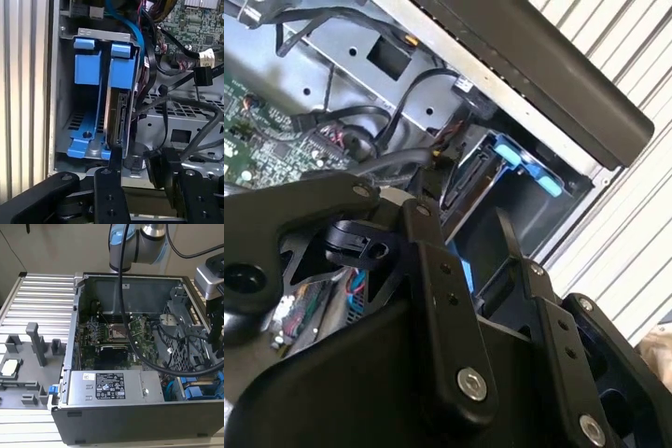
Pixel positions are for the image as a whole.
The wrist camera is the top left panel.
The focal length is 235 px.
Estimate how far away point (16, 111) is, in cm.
38.2
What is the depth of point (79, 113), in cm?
31.5
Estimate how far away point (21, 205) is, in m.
0.085
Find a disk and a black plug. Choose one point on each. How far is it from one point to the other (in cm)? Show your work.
Disk: at (119, 117), depth ≈ 22.3 cm
Black plug: at (204, 77), depth ≈ 16.3 cm
Difference in the image plane ≈ 7.0 cm
Depth difference = 22.3 - 16.3 = 6.0 cm
Distance = √(difference in the image plane² + depth difference²) = √(7.0² + 6.0²) = 9.2 cm
